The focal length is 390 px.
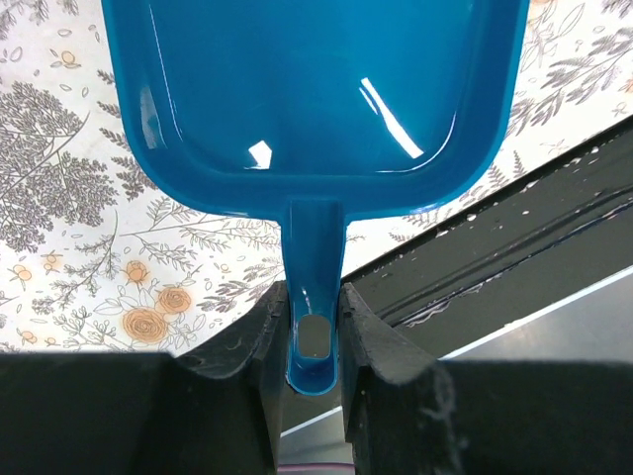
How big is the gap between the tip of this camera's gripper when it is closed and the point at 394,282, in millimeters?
195

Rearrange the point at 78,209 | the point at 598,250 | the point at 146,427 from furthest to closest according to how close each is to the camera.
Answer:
the point at 598,250, the point at 78,209, the point at 146,427

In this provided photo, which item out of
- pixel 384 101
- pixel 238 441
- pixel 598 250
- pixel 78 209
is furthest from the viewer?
pixel 598 250

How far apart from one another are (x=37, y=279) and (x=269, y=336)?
0.320m

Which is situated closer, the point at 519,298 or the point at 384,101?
the point at 384,101

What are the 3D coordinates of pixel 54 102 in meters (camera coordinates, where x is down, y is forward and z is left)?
(-0.094, 0.258, 0.178)

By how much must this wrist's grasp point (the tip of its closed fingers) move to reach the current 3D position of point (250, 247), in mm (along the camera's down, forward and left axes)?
(-14, 163, 52)

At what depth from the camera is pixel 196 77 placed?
0.128 m

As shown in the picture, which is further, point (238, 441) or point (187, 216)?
point (187, 216)

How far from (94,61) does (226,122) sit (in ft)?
0.587

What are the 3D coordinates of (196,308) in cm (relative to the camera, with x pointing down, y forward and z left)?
(5.9, 33.7, 10.6)

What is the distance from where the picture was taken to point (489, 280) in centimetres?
33.0

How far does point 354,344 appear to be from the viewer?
0.087 meters

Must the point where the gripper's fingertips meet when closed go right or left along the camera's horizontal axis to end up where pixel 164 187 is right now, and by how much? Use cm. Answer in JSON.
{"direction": "left", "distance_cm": 4.6}

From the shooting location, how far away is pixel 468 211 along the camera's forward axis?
305mm

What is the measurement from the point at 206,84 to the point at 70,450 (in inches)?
4.81

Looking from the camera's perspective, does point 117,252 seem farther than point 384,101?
Yes

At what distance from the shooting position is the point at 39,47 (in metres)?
0.244

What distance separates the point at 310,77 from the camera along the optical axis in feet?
0.423

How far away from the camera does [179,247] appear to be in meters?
0.310

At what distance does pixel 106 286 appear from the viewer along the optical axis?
1.063ft

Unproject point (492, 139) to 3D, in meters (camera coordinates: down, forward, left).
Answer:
(-0.031, 0.116, -0.053)

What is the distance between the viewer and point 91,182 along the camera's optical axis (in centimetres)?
28.4

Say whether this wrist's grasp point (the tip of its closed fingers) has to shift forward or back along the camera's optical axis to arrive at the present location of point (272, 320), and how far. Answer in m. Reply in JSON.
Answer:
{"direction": "back", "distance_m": 0.047}

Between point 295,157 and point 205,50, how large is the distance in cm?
4.5

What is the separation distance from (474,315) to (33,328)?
1.297ft

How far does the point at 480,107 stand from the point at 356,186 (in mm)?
47
